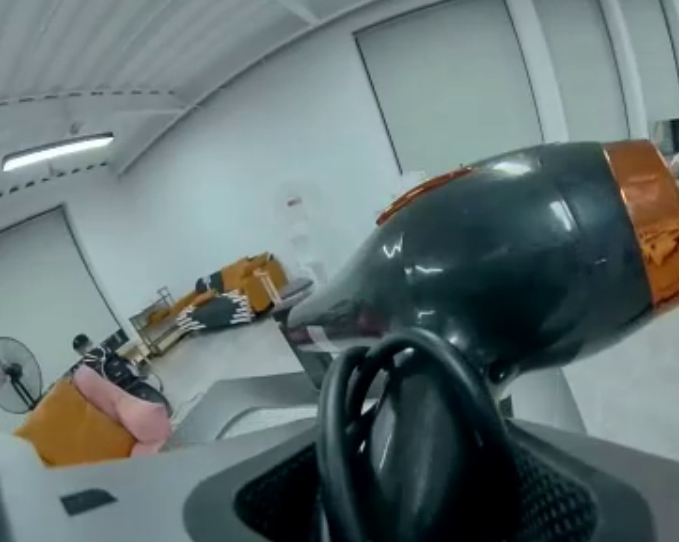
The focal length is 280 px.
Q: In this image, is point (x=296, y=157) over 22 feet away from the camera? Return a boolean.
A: false
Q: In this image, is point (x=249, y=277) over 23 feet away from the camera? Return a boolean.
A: false
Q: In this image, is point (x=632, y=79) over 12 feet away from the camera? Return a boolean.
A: false
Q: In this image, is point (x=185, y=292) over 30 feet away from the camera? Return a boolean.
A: false
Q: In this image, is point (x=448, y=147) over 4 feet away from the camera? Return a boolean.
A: true
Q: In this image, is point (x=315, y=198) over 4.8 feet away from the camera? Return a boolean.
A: true
